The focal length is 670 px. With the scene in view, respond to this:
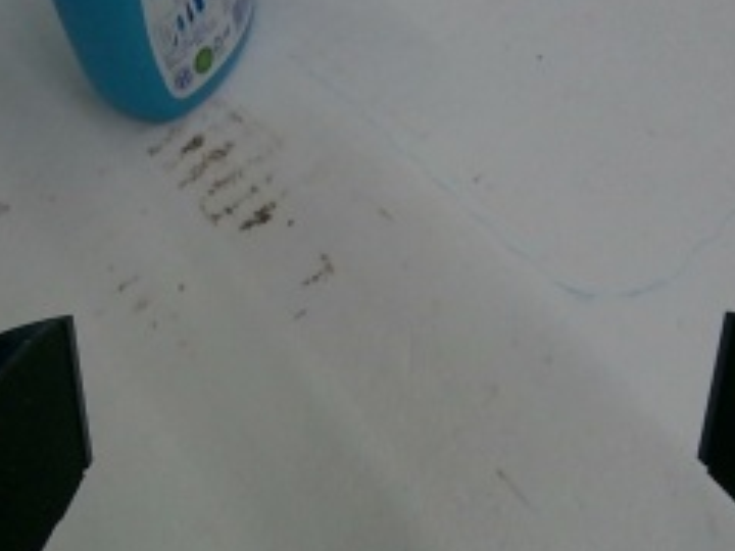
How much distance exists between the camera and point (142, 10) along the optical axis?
22.4 centimetres

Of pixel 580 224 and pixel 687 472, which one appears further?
pixel 580 224

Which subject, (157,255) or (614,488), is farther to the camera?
(157,255)

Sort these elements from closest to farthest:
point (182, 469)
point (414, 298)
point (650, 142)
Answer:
point (182, 469) < point (414, 298) < point (650, 142)

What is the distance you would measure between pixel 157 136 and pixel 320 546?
0.172 m

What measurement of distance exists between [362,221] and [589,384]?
9.8cm

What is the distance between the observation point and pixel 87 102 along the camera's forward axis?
0.910 ft

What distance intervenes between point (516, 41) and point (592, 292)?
0.124 meters

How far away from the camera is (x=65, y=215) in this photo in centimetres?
25.0

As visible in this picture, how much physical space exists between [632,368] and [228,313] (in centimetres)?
14.0

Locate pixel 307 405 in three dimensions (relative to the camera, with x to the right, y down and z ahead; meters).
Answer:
(-0.020, 0.043, 0.219)

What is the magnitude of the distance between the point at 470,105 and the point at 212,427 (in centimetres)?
16.6

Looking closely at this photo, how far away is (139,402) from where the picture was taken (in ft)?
0.713

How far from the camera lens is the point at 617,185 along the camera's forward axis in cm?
26.5

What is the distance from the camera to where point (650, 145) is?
27.5 centimetres

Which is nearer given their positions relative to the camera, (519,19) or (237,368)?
(237,368)

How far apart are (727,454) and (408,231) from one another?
16.7cm

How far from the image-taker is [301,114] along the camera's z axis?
0.910ft

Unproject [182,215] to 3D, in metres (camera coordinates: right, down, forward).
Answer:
(-0.071, -0.023, 0.252)

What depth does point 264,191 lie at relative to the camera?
0.849ft

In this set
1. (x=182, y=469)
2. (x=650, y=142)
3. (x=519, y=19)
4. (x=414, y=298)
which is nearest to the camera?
(x=182, y=469)

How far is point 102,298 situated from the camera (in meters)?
0.235

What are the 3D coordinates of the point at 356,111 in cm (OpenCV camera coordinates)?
(-0.5, -6.8, 27.9)
